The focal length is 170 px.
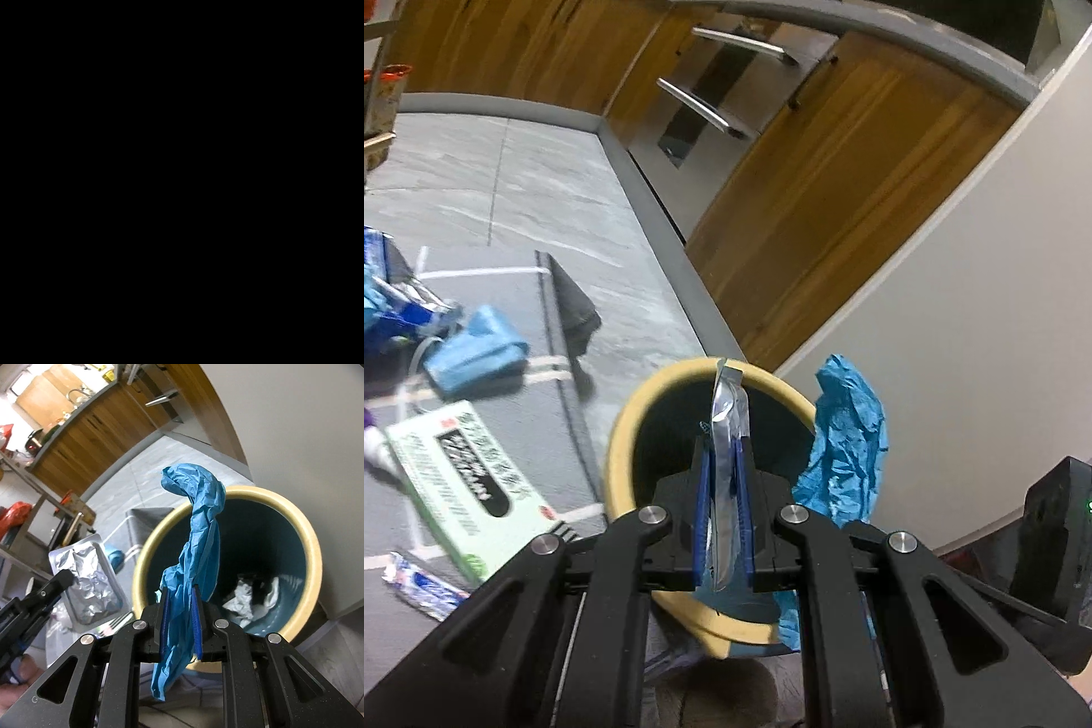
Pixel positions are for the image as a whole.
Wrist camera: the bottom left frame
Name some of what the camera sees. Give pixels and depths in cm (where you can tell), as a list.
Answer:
- crumpled blue glove (198, 521): 12.3 cm
- foil packet (89, 577)

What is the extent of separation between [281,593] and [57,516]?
4.571 feet

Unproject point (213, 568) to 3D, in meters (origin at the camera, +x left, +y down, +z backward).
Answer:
(-0.024, 0.017, -0.129)

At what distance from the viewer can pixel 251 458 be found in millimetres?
249

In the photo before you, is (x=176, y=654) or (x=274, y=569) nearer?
(x=176, y=654)

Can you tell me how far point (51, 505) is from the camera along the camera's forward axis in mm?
1172

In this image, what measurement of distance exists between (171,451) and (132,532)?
990 millimetres

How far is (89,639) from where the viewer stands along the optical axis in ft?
0.209

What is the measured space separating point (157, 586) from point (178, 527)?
4.21 inches

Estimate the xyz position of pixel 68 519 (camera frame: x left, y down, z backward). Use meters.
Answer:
(0.704, -0.166, -0.898)

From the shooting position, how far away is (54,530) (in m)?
0.964

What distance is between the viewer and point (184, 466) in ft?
0.490

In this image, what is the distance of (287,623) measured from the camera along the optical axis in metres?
0.131

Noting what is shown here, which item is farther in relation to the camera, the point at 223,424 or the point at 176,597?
the point at 223,424

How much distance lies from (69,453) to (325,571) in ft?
6.215

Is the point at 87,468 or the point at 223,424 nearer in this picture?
the point at 223,424

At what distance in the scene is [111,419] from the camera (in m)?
1.163

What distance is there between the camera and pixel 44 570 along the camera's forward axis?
0.694m
